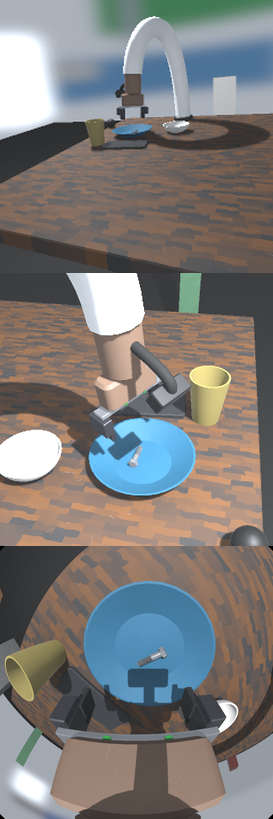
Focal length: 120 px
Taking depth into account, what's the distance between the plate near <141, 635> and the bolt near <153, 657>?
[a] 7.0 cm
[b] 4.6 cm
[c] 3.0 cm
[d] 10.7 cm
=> c
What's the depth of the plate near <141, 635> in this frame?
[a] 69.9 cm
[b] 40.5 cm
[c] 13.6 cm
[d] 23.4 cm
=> c
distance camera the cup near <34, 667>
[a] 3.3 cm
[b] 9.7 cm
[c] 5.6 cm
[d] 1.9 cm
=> b
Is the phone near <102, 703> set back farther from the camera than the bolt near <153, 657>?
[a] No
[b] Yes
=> b
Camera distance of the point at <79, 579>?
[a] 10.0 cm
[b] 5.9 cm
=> a
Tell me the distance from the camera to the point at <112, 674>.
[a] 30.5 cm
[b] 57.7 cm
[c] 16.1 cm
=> c
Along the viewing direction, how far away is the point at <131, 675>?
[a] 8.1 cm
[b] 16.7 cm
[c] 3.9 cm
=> b
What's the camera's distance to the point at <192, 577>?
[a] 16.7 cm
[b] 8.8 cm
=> b
